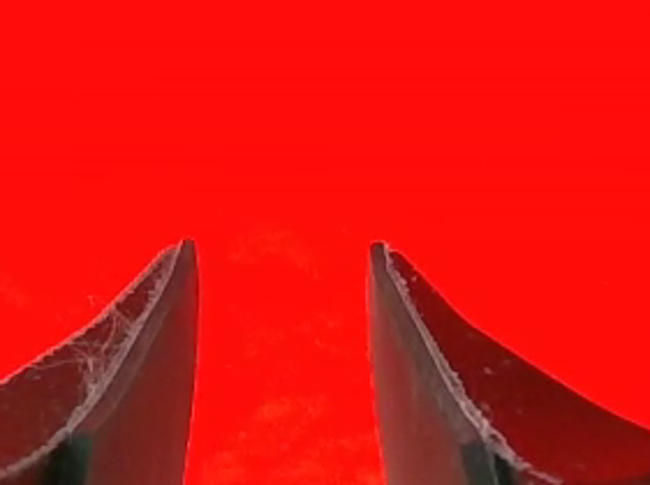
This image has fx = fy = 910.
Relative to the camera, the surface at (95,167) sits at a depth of 0.258m.
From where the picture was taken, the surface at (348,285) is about 0.242m away.
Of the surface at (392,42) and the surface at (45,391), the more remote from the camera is the surface at (392,42).
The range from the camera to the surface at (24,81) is 0.257m.
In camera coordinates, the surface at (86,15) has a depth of 0.241m.
